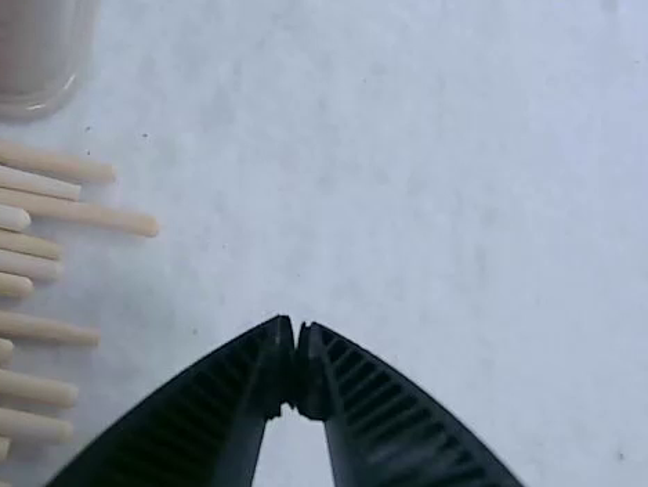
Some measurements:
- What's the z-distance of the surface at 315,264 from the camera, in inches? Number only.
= 7.3
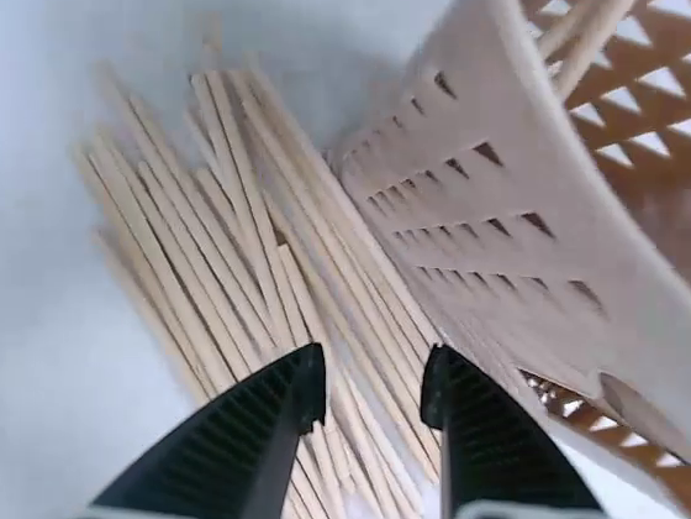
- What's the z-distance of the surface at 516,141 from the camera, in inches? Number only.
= 3.7
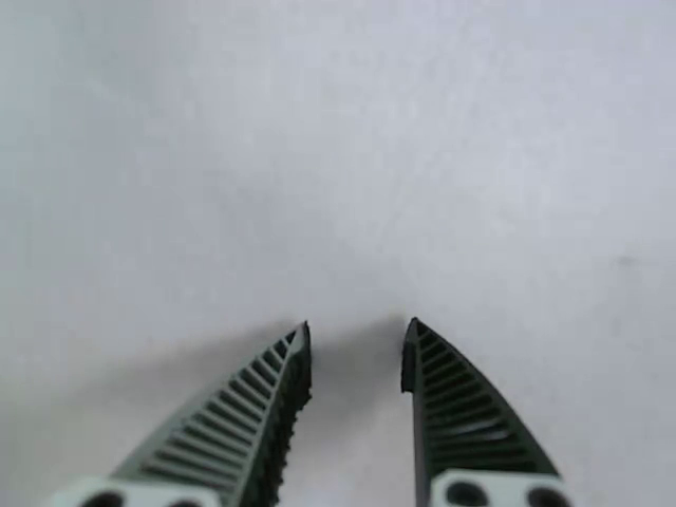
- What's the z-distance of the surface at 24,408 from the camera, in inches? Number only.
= 4.5
